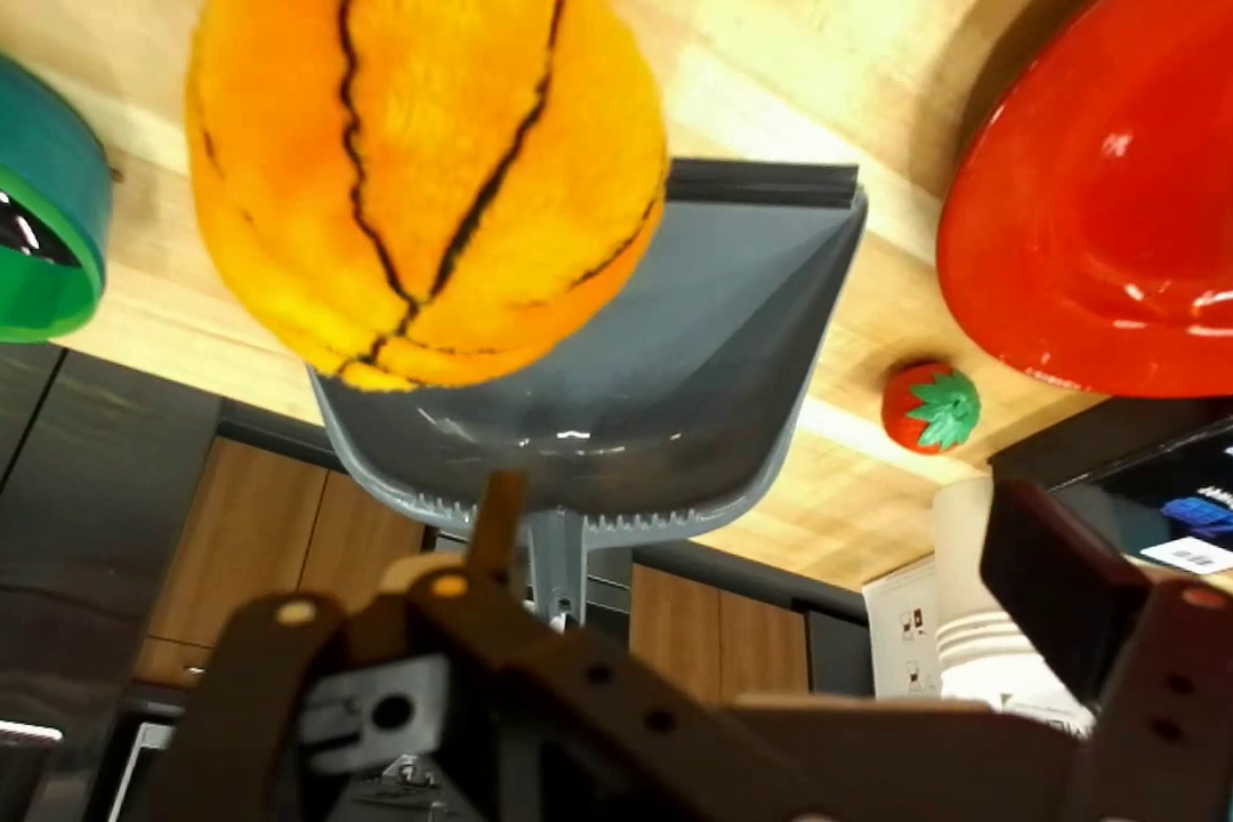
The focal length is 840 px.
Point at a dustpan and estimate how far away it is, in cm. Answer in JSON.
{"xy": [675, 365], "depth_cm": 41.4}
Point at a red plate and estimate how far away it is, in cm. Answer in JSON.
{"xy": [1109, 263], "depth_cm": 32.5}
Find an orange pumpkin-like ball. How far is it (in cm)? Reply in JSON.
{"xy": [424, 184], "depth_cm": 19.9}
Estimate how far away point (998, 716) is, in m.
0.094
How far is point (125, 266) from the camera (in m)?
0.382
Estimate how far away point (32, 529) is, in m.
1.938
